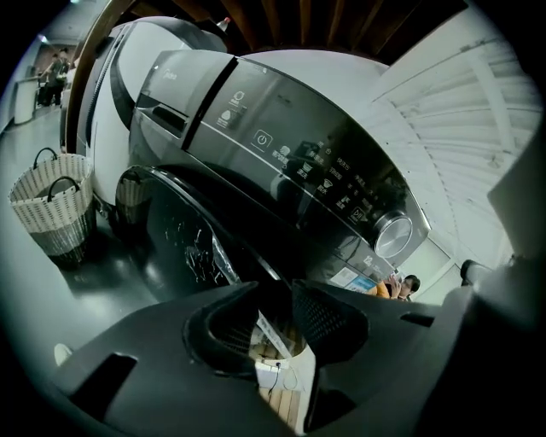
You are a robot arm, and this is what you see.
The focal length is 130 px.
Quick one: depth of the surface at 241,131? Roughly is fine.

12 centimetres or so.

Give an estimate of the distance between the control dial at 392,235 and the surface at 227,112. Roughly is fine.

roughly 24 centimetres

Determine whether the surface at 227,112 is located at a distance greater than 30 centimetres from the camera. Return a boolean.

False

